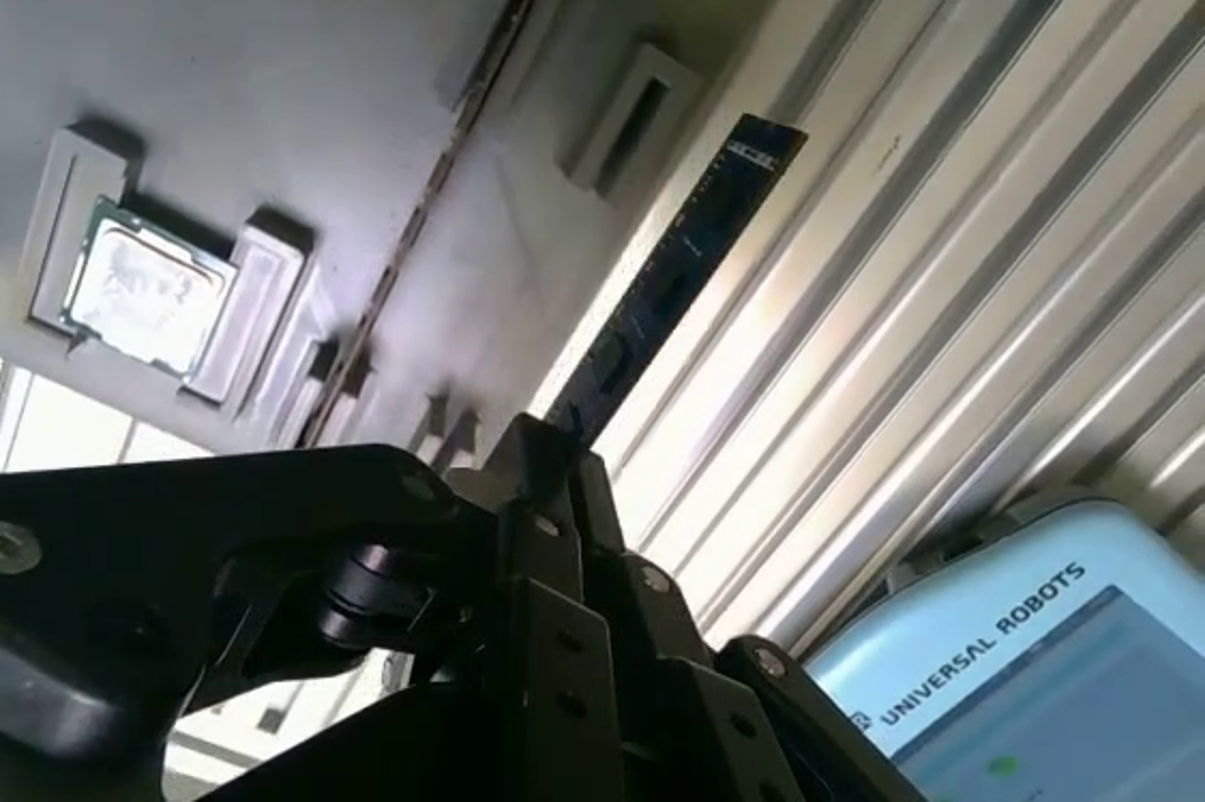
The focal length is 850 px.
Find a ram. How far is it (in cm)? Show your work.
Position in the image: (670, 288)
Opposite edges: (567, 431), (777, 123)
Size in the image = sqrt((777 - 567)^2 + (431 - 123)^2) = 373 px
Real size ≈ 6.0 cm
Depth = focal length * real size / size in the image = 850 * 6.0 / 373 = 13.7 cm
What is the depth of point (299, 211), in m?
0.226
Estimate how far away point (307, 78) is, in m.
0.211
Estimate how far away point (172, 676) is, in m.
0.070
